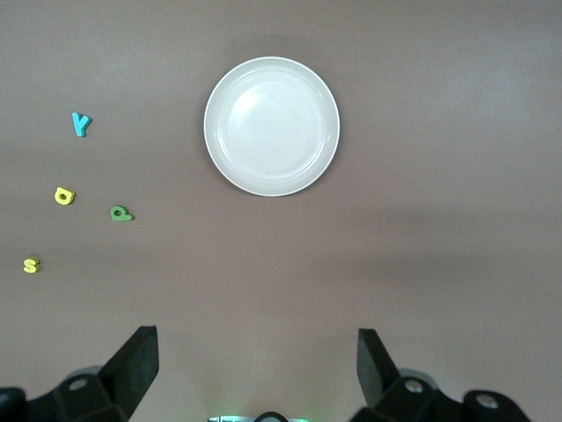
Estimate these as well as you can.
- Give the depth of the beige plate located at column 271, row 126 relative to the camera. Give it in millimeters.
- 512 mm
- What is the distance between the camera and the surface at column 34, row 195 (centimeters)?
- 54.1 cm
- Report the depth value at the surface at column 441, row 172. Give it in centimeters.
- 53.5 cm
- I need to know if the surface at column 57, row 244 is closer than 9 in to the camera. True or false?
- false
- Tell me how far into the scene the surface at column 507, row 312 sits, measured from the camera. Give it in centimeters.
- 59.2 cm
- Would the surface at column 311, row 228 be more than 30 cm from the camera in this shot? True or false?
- true
